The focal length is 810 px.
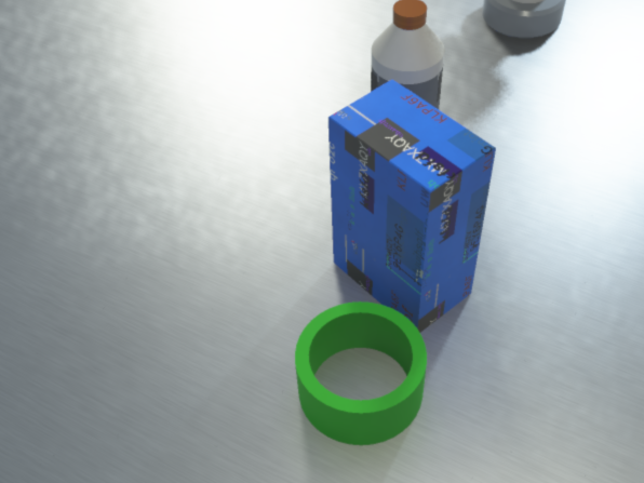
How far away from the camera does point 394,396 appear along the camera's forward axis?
56.7 centimetres

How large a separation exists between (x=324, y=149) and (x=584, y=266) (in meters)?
0.274

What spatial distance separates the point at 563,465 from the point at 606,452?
0.034 meters

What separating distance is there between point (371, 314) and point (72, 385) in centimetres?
24.2

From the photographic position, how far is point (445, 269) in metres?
0.620

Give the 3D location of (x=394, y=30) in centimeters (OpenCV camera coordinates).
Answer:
(6.5, -18.8, 72.5)

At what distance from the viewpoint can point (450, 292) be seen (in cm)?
65.1

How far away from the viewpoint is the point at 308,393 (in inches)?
22.66

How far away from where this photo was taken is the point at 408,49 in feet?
2.371

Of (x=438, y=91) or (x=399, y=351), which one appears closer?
(x=399, y=351)

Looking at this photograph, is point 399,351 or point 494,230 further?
point 494,230

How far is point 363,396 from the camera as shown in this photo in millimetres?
623

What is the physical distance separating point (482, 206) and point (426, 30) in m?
0.208

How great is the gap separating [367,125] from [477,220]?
0.364 feet

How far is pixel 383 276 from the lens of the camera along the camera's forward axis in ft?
2.132

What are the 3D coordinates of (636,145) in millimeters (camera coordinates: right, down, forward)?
(310, -95, 797)

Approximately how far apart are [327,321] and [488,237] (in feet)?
0.640

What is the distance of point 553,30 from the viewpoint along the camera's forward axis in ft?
3.043

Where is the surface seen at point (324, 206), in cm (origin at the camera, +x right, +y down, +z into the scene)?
(0.3, -3.2, 75.7)

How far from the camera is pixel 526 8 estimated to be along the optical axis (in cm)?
89.8
